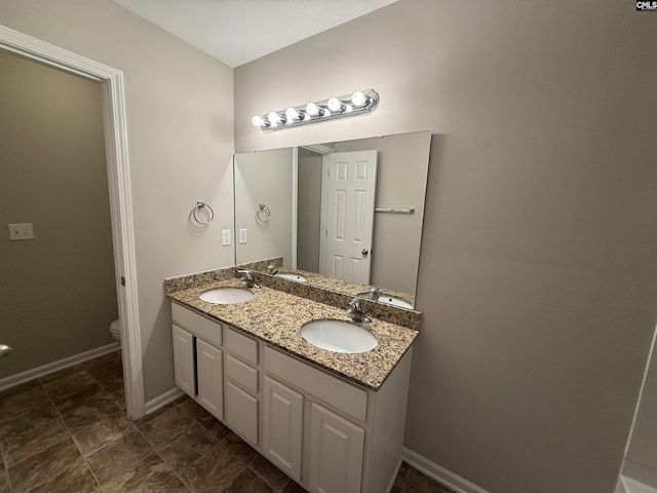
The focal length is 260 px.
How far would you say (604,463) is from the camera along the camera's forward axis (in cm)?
99

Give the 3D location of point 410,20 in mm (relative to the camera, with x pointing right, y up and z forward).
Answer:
(392, 1088, 1227)

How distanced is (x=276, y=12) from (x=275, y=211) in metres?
1.14

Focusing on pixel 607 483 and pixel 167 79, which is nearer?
pixel 607 483

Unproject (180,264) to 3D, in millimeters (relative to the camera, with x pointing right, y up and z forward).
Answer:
(-1036, -126, 1783)

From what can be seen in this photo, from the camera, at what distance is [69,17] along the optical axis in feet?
4.00

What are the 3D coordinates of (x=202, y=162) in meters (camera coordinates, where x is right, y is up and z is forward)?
(-0.89, 0.59, 1.81)

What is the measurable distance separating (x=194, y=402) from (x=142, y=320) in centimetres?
72

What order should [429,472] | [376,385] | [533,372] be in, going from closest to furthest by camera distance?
1. [376,385]
2. [533,372]
3. [429,472]

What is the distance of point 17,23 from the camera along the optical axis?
110 centimetres

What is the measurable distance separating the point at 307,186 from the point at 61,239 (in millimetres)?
2072

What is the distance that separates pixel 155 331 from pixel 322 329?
1175 mm

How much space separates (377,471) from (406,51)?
6.33 ft

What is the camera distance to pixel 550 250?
1028 millimetres

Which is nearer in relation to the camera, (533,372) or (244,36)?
(533,372)

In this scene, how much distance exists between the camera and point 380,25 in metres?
1.31

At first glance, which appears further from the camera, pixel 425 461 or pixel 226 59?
pixel 226 59

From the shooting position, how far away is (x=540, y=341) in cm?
108

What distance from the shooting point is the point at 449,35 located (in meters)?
1.14

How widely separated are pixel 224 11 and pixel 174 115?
2.17 ft

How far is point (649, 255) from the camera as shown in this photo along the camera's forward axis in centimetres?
88

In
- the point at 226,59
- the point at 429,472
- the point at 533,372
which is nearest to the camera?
the point at 533,372

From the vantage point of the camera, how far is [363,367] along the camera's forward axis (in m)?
0.99
